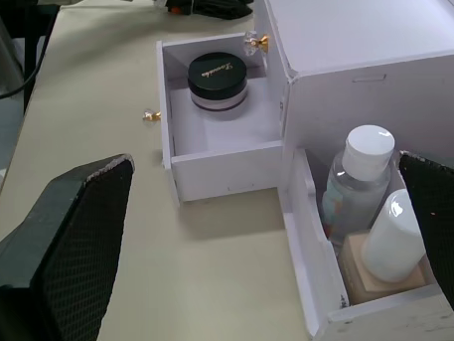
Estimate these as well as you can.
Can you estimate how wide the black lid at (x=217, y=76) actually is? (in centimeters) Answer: It's about 5 cm across.
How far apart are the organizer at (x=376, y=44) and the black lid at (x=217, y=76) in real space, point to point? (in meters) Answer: Around 0.15 m, point to point.
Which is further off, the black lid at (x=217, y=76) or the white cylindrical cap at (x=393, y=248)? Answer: It would be the black lid.
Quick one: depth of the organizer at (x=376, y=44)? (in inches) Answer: The depth is 9 in.
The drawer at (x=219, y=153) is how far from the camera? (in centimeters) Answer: 26 cm.
